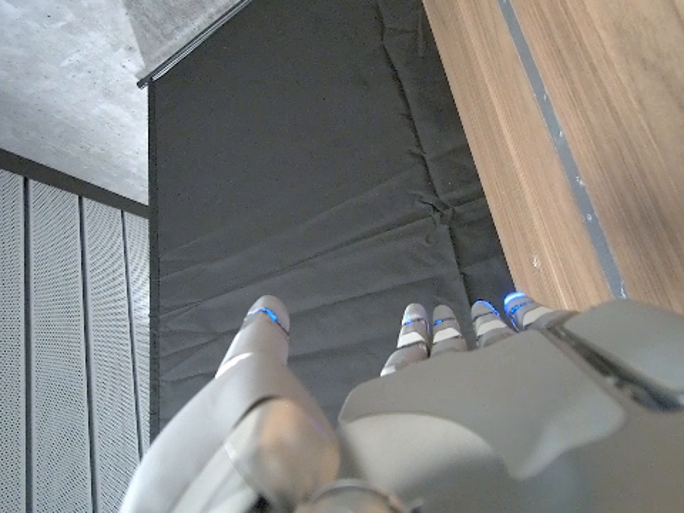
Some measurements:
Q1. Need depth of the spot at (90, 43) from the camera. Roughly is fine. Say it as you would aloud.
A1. One thousand sixteen millimetres

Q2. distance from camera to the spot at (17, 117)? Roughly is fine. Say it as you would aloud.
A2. One thousand one hundred ninety-one millimetres

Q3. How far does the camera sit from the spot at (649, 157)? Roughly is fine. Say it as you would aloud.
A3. One hundred forty-five millimetres

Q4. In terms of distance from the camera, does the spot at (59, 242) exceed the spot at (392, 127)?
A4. Yes

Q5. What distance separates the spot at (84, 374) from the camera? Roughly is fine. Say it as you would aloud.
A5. One thousand three hundred thirty-three millimetres

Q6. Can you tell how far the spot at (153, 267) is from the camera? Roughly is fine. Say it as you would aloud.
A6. Nine hundred two millimetres

